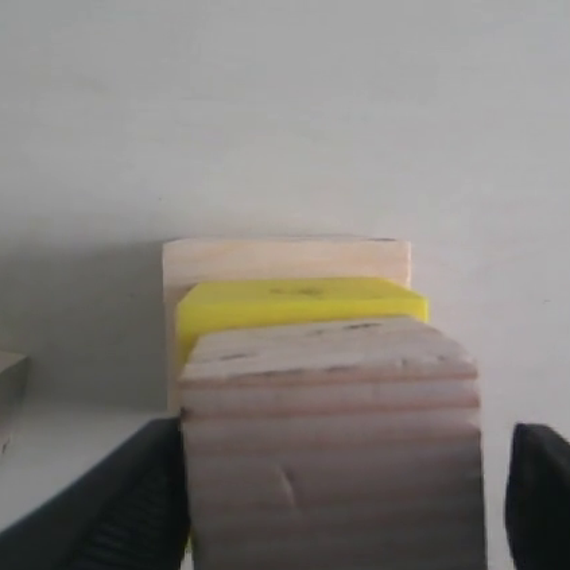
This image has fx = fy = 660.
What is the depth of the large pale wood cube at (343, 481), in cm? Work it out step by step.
Physical size ≈ 4.8 cm
Opposite edges: (190, 495), (482, 469)
Size in the image = √((482 − 190)² + (495 − 469)²) = 293 px
Depth = focal length × physical size / size in the image = 660 × 4.8 / 293 = 10.8 cm
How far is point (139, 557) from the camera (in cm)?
9.4
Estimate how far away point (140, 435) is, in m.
0.11
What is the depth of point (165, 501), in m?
0.10
